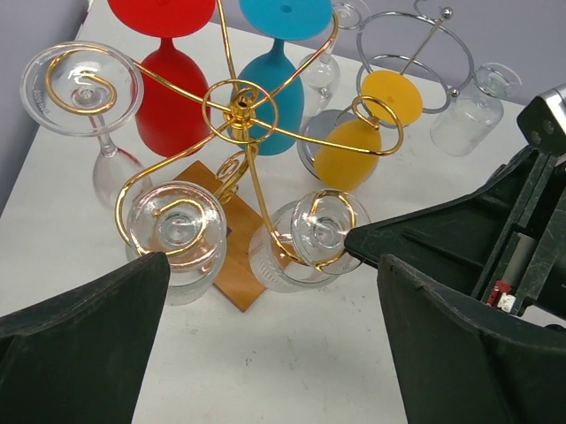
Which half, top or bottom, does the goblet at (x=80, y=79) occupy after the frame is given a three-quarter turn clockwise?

bottom

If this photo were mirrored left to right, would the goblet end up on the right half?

yes

